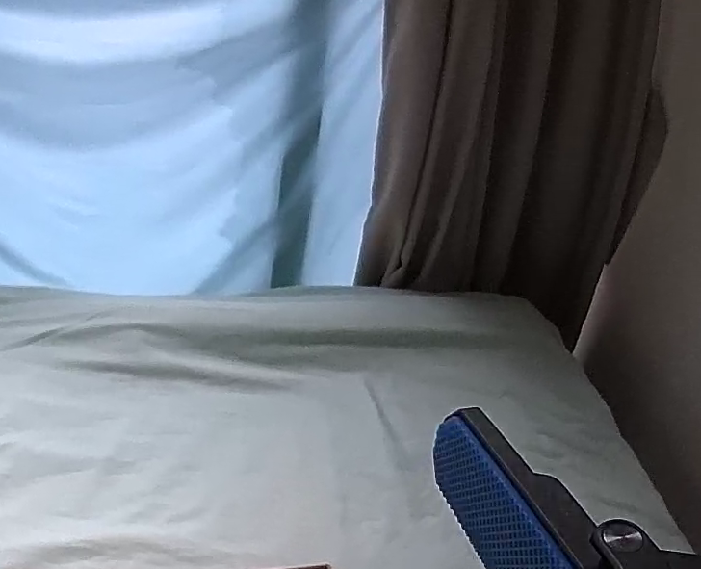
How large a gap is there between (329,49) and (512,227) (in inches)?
19.63

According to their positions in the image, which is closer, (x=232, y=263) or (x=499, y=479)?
(x=499, y=479)

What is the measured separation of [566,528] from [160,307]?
89.2 centimetres

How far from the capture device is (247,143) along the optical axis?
3.695 feet

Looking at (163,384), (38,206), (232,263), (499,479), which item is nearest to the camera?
(499,479)

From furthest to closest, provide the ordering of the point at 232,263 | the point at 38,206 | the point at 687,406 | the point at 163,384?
the point at 232,263 → the point at 38,206 → the point at 687,406 → the point at 163,384

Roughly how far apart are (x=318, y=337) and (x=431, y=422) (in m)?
0.228

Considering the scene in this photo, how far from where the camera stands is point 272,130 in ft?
3.704

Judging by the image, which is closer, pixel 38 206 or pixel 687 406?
pixel 687 406

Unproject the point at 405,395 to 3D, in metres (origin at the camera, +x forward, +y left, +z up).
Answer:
(0.912, -0.090, -0.169)

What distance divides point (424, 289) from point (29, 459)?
2.461 feet

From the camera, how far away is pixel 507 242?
1.182 metres

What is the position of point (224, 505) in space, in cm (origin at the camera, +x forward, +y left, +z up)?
(68.0, 14.1, -27.2)

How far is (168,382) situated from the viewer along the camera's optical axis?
2.728 ft

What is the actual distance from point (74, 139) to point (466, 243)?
784 millimetres

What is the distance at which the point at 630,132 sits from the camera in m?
1.037

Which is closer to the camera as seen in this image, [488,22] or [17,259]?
[488,22]

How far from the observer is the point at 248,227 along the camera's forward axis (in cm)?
123.7

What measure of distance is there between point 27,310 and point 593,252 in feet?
3.555

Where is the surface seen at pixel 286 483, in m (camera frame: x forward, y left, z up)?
(0.729, 0.072, -0.254)

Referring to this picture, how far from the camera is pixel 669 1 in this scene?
3.031ft

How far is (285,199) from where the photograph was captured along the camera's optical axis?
4.018 ft

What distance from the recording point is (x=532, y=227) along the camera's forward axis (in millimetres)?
1204
